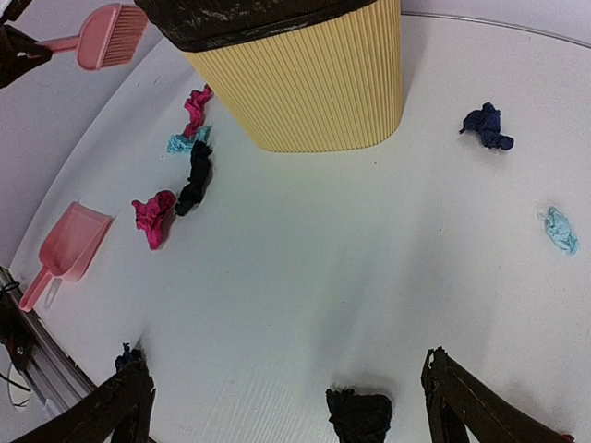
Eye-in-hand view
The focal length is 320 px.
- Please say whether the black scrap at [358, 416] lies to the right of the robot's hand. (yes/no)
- Yes
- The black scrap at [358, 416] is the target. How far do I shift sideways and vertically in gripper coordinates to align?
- 5.5 cm right and 14.0 cm down
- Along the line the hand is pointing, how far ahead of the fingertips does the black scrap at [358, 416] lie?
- 6.0 cm
